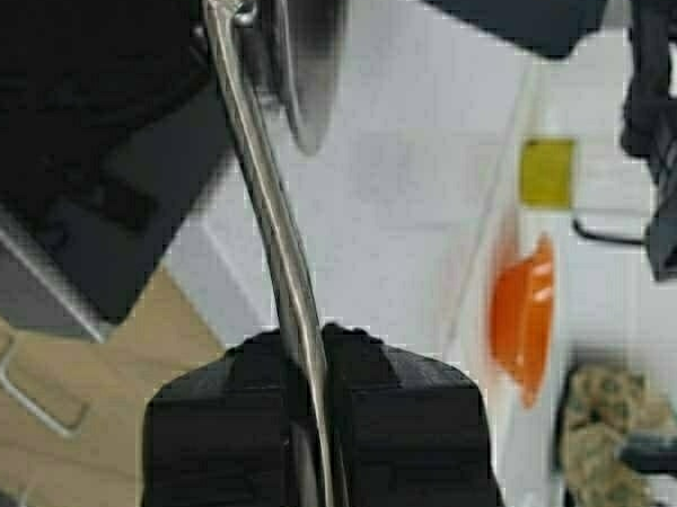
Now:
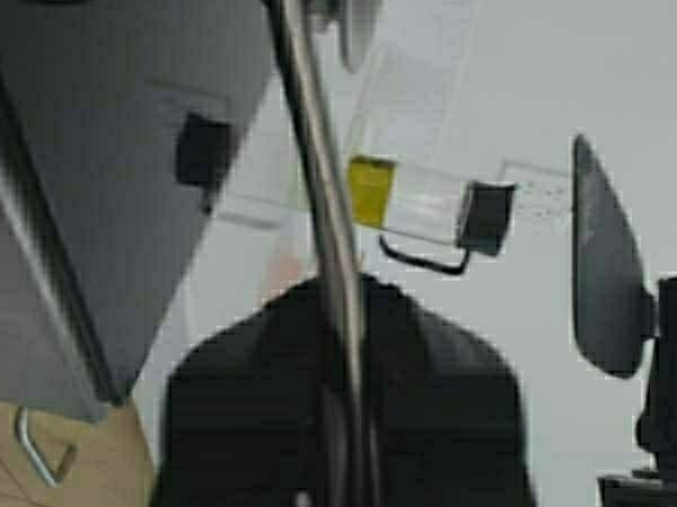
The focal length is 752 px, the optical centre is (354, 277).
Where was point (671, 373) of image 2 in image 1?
out of view
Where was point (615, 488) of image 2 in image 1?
out of view
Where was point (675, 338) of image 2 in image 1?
out of view
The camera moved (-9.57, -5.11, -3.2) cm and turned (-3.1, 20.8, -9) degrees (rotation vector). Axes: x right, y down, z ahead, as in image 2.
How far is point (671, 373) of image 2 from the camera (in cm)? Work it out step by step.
Same point in image 1: out of view, so can't triangulate
Depth by eye ≈ 34.8 cm
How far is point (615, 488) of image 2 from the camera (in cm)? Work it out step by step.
Same point in image 1: out of view, so can't triangulate
Depth by eye ≈ 37.6 cm
